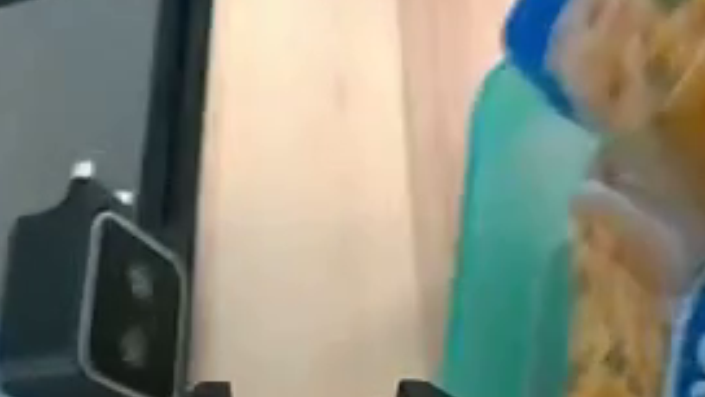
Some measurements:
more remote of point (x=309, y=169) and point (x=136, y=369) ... point (x=309, y=169)
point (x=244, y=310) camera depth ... 233 millimeters
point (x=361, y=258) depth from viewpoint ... 231 millimeters
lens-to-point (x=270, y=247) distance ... 240 millimeters
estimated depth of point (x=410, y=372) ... 212 millimeters
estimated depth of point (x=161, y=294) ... 215 millimeters
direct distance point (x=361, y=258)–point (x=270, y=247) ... 27 millimeters
